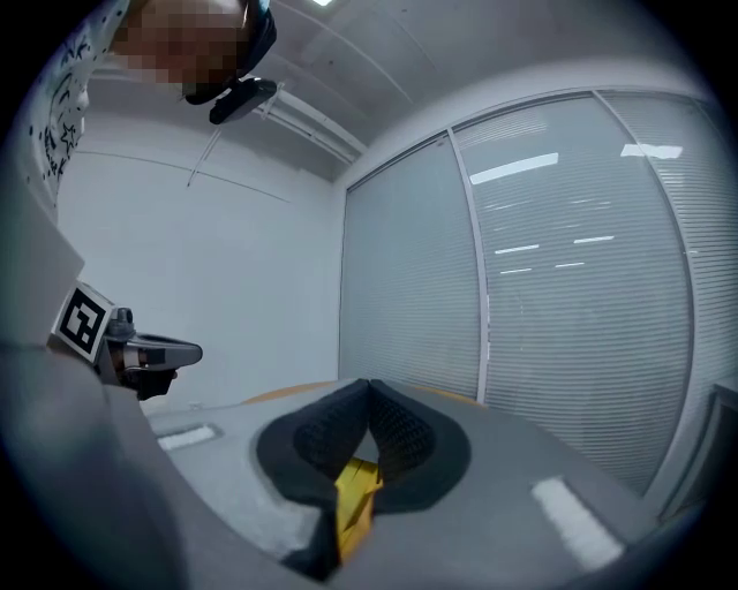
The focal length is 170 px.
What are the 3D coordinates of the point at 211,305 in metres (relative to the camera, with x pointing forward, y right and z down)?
(0.967, -1.109, 0.083)

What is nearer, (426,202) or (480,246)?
(480,246)

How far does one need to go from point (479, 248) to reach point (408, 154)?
0.988 m

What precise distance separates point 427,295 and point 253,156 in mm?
1966

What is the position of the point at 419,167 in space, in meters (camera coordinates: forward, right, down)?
(1.077, 0.355, -0.920)

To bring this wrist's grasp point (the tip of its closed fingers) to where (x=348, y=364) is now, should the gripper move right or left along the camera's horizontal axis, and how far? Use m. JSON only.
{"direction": "left", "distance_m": 0.167}

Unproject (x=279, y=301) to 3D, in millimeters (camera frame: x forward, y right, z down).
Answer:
(1330, -742, 60)

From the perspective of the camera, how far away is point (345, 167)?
173.4 cm

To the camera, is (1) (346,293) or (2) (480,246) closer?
(2) (480,246)

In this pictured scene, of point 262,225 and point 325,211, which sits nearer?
point 262,225

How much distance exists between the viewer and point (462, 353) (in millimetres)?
786

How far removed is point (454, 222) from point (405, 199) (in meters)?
0.436

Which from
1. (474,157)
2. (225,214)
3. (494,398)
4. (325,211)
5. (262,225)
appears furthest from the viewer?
(325,211)

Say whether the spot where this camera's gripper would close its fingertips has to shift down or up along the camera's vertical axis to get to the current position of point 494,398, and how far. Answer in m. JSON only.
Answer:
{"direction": "down", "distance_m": 0.435}

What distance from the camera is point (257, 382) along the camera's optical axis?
111.2cm

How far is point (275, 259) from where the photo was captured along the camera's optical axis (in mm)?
1336

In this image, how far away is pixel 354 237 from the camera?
4.831 feet

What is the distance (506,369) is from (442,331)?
1.205 feet

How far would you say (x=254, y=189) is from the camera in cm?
122.7

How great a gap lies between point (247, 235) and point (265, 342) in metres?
0.866

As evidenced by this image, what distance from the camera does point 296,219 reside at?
1.511m

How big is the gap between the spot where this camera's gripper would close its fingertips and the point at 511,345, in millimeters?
845

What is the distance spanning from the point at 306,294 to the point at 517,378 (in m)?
1.578

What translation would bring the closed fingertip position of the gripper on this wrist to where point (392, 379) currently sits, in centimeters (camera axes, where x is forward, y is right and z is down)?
(93.9, 15.0, 49.8)

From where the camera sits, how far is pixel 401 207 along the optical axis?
45.38 inches

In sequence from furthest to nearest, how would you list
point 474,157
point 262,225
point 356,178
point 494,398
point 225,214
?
point 356,178
point 262,225
point 225,214
point 474,157
point 494,398

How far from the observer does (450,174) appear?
911 mm
